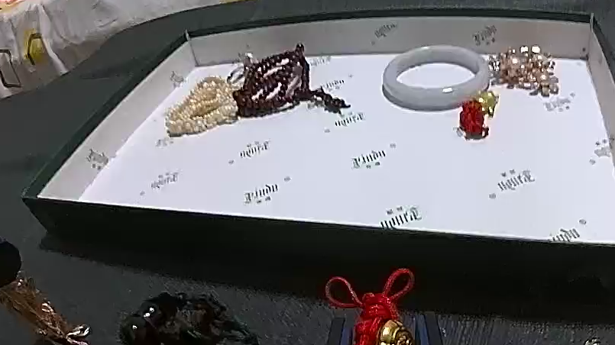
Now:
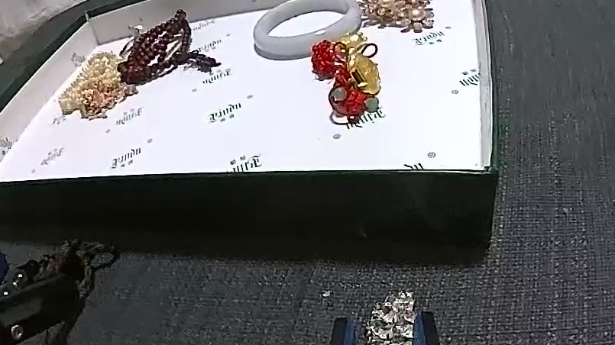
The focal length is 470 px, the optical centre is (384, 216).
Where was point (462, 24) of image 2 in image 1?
[584, 92]
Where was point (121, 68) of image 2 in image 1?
[237, 96]
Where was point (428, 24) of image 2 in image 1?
[554, 89]
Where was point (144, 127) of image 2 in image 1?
[276, 163]
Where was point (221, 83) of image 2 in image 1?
[355, 127]
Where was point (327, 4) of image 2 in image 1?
[453, 58]
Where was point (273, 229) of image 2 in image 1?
[452, 284]
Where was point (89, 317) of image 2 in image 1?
out of view
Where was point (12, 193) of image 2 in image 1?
[139, 220]
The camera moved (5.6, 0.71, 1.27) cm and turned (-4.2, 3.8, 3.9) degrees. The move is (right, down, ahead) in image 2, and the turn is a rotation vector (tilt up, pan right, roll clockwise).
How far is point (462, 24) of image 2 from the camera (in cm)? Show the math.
In image 1: (584, 92)
Lens distortion: too large to triangulate
Estimated depth ≈ 25.7 cm
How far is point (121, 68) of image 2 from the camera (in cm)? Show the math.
In image 1: (237, 96)
Lens distortion: too large to triangulate
Estimated depth ≈ 27.2 cm
